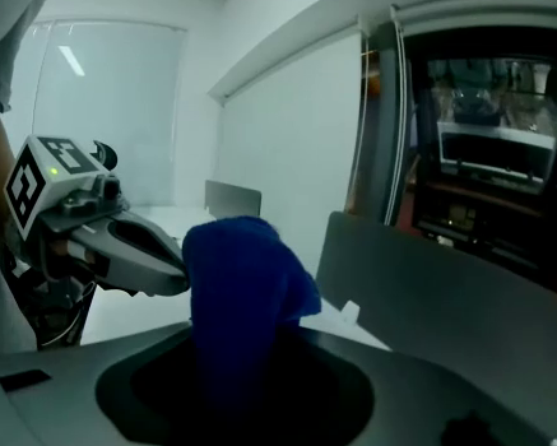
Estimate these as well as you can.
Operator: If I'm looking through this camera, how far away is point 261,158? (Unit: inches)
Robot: 41.9
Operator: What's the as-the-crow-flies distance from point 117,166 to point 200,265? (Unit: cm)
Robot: 163.9
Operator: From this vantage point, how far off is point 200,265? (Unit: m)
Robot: 0.076
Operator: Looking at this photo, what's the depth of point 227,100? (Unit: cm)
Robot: 140.1
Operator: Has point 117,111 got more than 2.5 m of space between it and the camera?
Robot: nope
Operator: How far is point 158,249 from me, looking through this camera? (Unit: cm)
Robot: 15.7
